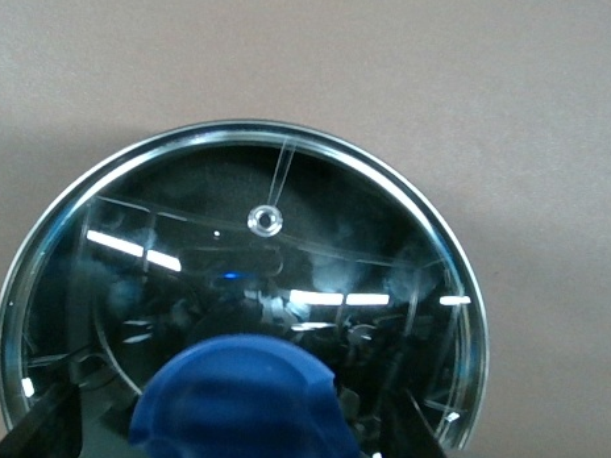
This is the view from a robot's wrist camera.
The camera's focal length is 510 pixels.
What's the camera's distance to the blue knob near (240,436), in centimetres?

13.4cm

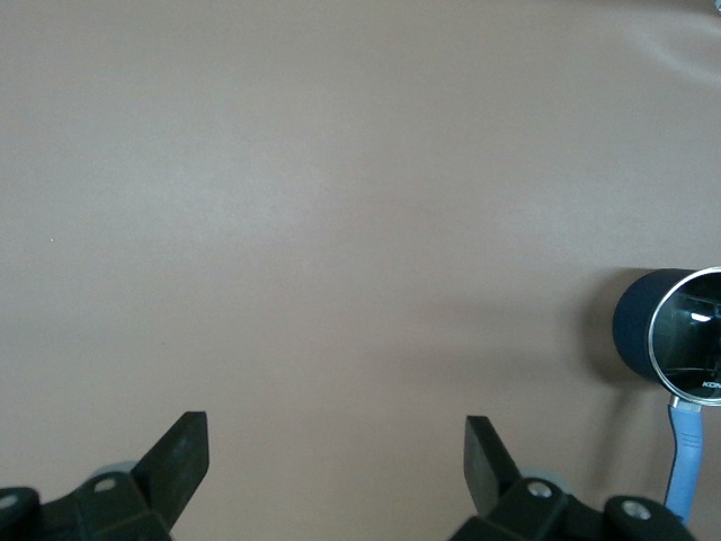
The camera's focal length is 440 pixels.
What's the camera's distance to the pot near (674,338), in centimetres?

58.1cm

